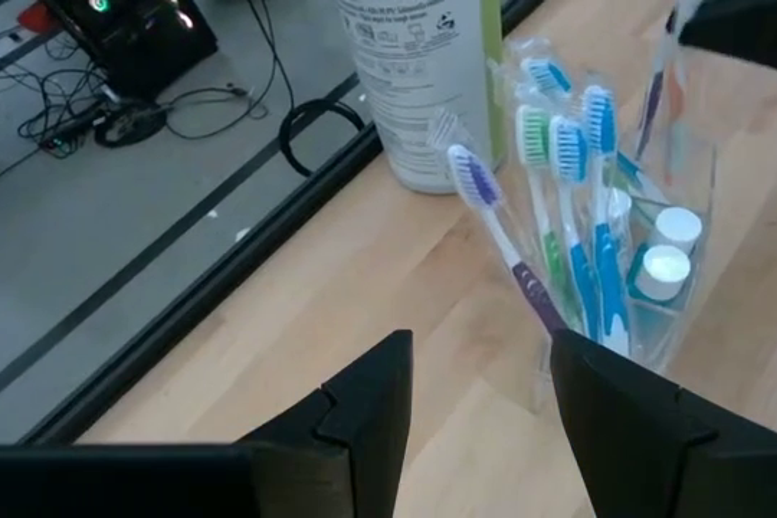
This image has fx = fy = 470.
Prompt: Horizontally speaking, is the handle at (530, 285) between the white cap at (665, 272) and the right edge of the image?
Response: No

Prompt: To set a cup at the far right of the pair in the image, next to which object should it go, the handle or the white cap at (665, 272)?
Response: The white cap

